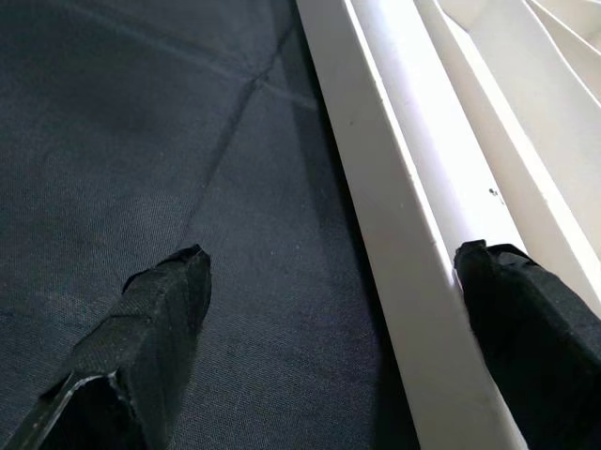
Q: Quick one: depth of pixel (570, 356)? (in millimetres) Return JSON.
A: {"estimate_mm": 62}
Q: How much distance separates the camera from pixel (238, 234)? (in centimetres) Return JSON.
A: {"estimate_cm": 15.3}
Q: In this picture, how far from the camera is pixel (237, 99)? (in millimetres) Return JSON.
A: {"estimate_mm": 194}
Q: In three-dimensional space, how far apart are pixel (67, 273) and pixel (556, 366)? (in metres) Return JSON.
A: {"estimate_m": 0.131}
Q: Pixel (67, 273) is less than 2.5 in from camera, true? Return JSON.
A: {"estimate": false}
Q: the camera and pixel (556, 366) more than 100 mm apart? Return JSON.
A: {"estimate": false}
